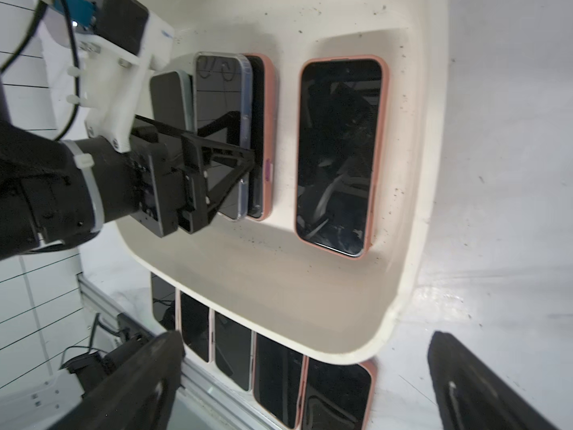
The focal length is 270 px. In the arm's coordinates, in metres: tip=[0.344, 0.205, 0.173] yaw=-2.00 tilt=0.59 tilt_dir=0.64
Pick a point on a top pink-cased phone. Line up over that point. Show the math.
Top pink-cased phone: pixel (360, 57)
Going straight down, the gripper lands at: (400, 230)
Error right in the image ≈ -0.033 m
Error up in the image ≈ 0.121 m
Image right, in the arm's axes = (cos(yaw), sin(yaw)) = (cos(-2.00), sin(-2.00)) = (-0.416, -0.909)
Image up, in the arm's axes = (-sin(yaw), cos(yaw)) = (0.909, -0.416)
Move = error right * image right + error up * image up = -0.033 * (-0.416, -0.909) + 0.121 * (0.909, -0.416) = (0.124, -0.020) m
New position = tip + move = (0.344, 0.205) + (0.124, -0.020) = (0.468, 0.185) m
Length of the move = sqrt(0.124^2 + (-0.020)^2) = 0.126 m
Already lined up (within 0.02 m)? 0.126 >= 0.02, so no
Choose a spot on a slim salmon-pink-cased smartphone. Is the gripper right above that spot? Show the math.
Slim salmon-pink-cased smartphone: pixel (263, 72)
Going straight down, the gripper lands at: (400, 230)
Error right in the image ≈ -0.121 m
Error up in the image ≈ 0.120 m
Image right, in the arm's axes = (cos(yaw), sin(yaw)) = (cos(-2.00), sin(-2.00)) = (-0.416, -0.909)
Image up, in the arm's axes = (-sin(yaw), cos(yaw)) = (0.909, -0.416)
Move = error right * image right + error up * image up = -0.121 * (-0.416, -0.909) + 0.120 * (0.909, -0.416) = (0.159, 0.060) m
New position = tip + move = (0.344, 0.205) + (0.159, 0.060) = (0.503, 0.265) m
Length of the move = sqrt(0.159^2 + 0.060^2) = 0.170 m
Lined up (within 0.02 m)? 0.170 >= 0.02, so no
